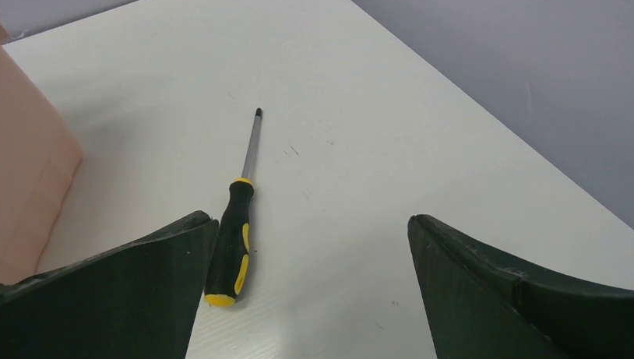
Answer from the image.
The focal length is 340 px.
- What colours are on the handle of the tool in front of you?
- Black and yellow
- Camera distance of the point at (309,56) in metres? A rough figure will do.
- About 0.39 meters.
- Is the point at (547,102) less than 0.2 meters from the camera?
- No.
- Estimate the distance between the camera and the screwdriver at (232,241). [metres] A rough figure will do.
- About 0.24 meters.
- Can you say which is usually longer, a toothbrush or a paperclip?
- A toothbrush
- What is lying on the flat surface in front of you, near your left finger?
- A screwdriver
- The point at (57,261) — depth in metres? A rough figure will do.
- About 0.27 meters.
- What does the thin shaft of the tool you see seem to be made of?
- Metal
